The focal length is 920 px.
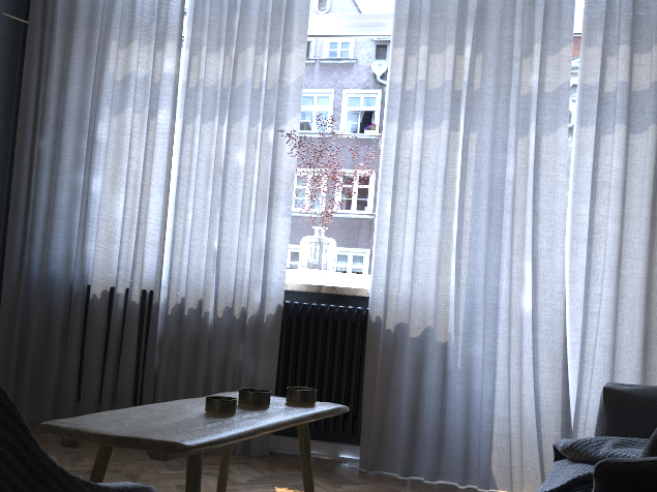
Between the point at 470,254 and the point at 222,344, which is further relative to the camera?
the point at 222,344

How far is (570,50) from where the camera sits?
4018 millimetres

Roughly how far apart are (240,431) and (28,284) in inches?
142

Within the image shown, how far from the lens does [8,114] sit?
525cm

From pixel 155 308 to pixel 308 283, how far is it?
2.53 ft

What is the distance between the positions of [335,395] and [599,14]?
2104 millimetres

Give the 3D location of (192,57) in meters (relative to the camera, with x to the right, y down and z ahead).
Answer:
(-0.67, -0.94, 4.65)

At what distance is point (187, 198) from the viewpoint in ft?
15.2

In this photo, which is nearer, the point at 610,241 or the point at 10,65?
the point at 610,241

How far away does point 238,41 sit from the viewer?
4562 millimetres

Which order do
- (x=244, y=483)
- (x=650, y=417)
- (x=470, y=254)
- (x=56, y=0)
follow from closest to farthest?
(x=650, y=417), (x=244, y=483), (x=470, y=254), (x=56, y=0)

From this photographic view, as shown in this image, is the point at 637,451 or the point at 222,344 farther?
the point at 222,344

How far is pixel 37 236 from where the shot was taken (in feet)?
16.2

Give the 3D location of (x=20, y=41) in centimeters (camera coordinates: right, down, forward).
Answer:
(-172, -114, 530)

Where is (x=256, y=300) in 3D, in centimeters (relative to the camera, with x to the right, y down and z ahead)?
(-35, 26, 445)

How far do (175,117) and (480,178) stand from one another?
5.23 feet

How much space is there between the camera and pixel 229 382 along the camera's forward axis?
444 cm

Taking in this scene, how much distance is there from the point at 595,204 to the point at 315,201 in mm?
1391

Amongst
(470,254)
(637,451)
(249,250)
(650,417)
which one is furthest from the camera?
(249,250)

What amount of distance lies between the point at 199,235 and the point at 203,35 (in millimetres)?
1010

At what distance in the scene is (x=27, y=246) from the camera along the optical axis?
16.4 feet

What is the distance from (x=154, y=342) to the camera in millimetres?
4627

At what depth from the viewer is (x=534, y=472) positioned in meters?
3.91
